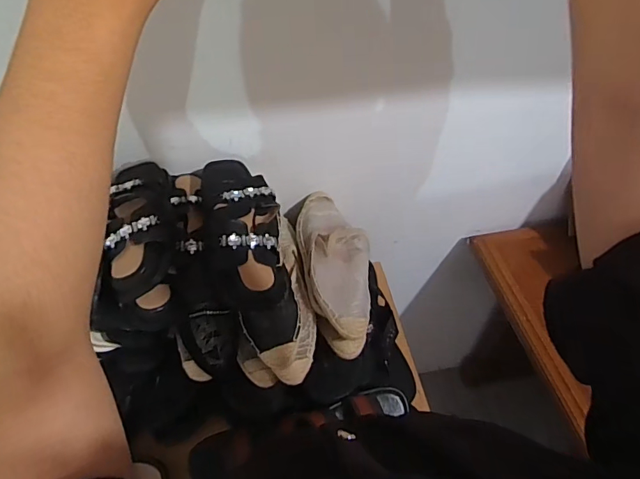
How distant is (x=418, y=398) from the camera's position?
0.76 metres

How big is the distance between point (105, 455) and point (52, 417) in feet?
0.12

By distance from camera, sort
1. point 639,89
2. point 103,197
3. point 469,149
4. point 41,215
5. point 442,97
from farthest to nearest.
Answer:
point 469,149
point 442,97
point 103,197
point 41,215
point 639,89

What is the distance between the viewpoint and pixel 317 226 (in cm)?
74.4

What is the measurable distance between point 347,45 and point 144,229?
391 millimetres

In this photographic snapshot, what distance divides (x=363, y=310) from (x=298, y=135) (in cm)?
31.2

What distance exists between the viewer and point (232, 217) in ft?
2.10

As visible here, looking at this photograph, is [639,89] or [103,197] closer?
[639,89]

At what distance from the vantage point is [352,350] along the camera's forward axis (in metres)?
0.67

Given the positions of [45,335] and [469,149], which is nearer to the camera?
[45,335]

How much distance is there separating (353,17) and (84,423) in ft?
1.95

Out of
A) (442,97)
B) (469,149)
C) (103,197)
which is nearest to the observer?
(103,197)

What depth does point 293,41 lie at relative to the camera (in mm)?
647

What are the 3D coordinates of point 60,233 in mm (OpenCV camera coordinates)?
(-129, -3, 223)

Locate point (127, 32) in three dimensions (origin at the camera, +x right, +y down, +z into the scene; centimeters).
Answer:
(-9.2, -9.9, 21.4)

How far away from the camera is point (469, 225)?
3.431 ft

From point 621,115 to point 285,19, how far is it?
528mm

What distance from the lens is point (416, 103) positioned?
0.74 meters

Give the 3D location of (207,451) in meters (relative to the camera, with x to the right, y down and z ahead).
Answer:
(-0.160, 0.303, 0.640)

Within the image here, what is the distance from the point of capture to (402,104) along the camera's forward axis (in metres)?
0.74

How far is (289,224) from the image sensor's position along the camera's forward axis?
826mm

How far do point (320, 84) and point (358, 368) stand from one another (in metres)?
0.46

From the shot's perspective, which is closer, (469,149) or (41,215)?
(41,215)
